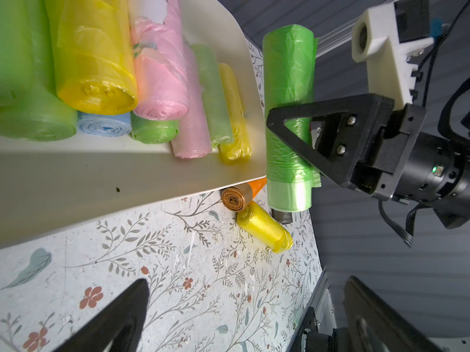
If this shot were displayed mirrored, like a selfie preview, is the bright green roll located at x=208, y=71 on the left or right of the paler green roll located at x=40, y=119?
left
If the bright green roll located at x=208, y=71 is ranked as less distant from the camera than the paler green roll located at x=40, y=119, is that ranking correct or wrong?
wrong
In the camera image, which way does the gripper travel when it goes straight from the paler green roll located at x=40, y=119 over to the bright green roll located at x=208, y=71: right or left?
right
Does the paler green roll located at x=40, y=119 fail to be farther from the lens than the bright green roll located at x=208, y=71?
yes
